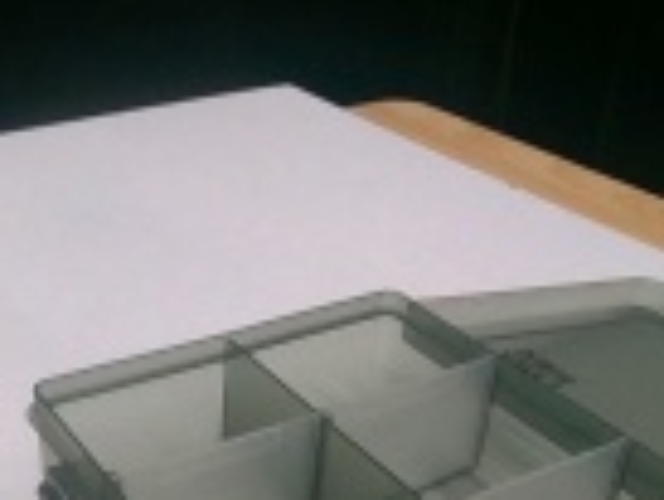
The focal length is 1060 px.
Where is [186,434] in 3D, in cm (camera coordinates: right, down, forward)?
(-4.5, 5.7, 32.2)

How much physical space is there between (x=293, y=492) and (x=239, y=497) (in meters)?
0.02

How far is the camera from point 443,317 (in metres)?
0.34

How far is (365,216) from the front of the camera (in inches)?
20.60

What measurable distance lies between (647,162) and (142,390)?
4.994 feet

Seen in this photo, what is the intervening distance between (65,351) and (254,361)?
0.337 ft

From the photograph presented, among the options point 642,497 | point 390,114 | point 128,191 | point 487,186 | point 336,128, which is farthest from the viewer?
point 390,114

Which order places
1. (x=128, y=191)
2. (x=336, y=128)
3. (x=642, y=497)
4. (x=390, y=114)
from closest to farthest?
(x=642, y=497) → (x=128, y=191) → (x=336, y=128) → (x=390, y=114)

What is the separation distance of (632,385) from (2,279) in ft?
0.81

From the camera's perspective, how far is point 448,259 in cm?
48.5

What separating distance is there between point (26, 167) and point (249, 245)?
14.3 centimetres

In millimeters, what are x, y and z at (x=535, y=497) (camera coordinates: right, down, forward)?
(51, 63, 272)

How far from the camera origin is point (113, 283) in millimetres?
436

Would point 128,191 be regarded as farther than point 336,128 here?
No

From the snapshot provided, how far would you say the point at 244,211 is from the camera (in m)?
0.52

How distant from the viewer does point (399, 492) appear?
263 mm

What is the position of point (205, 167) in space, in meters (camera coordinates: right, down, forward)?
(-0.068, -0.043, 0.565)

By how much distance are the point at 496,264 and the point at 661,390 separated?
11.8 centimetres

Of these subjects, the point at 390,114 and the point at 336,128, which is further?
the point at 390,114

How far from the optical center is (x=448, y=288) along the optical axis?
459 millimetres

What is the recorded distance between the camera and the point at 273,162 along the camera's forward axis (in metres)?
0.58

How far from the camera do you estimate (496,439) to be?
0.33 m
